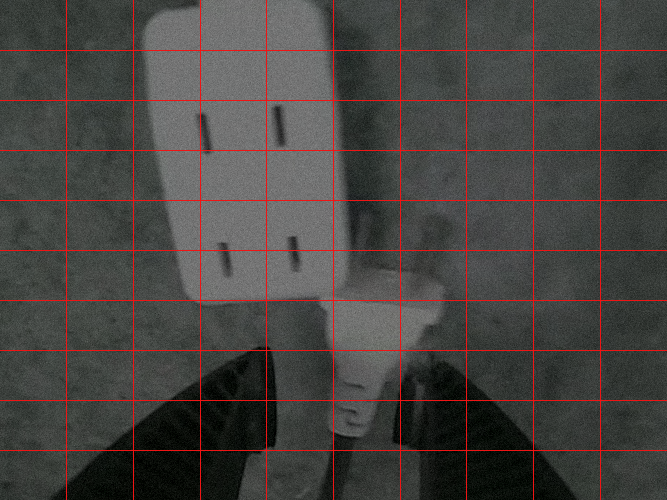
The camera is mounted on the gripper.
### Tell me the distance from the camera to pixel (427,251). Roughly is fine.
Pixel (427,251) is at a depth of 5 inches.

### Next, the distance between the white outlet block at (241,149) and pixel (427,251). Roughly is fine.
The real-world distance between the white outlet block at (241,149) and pixel (427,251) is approximately 2 inches.

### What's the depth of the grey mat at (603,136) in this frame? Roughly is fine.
The grey mat at (603,136) sits 5 inches from the camera.

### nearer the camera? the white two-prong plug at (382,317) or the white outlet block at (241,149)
In the comparison between the white two-prong plug at (382,317) and the white outlet block at (241,149), the closer to the camera is the white outlet block.

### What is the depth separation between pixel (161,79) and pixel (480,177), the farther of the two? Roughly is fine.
Taking pixel (161,79) as the reference, pixel (480,177) is farther away by 1 inch.

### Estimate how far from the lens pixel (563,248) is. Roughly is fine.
In camera coordinates, pixel (563,248) has a depth of 5 inches.

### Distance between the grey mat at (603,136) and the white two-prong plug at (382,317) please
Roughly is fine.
Going straight from the grey mat at (603,136) to the white two-prong plug at (382,317) covers 2 inches.

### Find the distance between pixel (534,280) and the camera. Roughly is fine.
Measured from the camera, pixel (534,280) is 5 inches away.

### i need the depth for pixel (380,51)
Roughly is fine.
The depth at pixel (380,51) is 5 inches.

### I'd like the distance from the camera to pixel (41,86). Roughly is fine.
Relative to the camera, pixel (41,86) sits at a depth of 5 inches.

